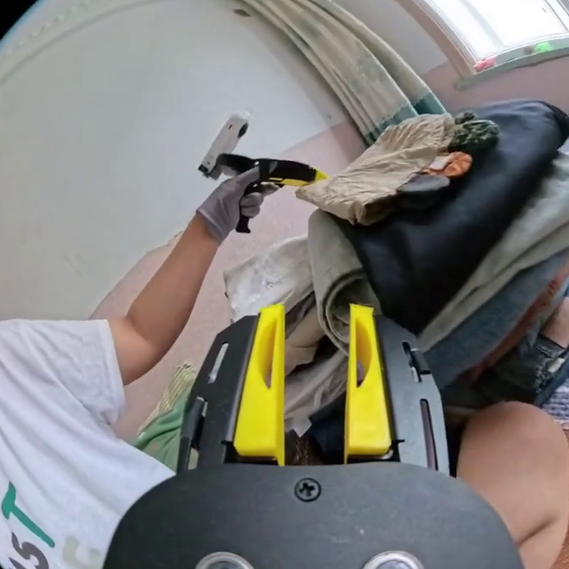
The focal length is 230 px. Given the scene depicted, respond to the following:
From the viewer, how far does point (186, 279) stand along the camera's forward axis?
1.119 ft

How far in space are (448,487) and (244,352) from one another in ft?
0.265

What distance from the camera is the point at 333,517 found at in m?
0.033

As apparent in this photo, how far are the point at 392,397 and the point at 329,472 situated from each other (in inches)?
1.34

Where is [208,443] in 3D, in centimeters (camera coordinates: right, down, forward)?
(-2.4, 4.6, 5.8)

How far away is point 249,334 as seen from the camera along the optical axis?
9.7cm

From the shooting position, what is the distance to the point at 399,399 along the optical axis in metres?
0.063

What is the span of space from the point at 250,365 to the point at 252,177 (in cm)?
32.8

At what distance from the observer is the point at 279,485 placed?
41 millimetres

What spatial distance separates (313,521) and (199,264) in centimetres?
35.1

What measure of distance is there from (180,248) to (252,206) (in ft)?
0.418

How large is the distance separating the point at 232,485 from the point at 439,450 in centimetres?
5.7

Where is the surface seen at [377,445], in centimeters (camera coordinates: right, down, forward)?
(2.5, 4.5, 5.2)

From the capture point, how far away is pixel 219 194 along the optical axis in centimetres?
34.3

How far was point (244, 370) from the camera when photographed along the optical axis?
0.082m

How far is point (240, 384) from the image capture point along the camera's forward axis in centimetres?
7.6

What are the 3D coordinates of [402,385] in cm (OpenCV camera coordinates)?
(3.9, 3.4, 6.7)

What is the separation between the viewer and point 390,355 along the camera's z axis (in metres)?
0.079
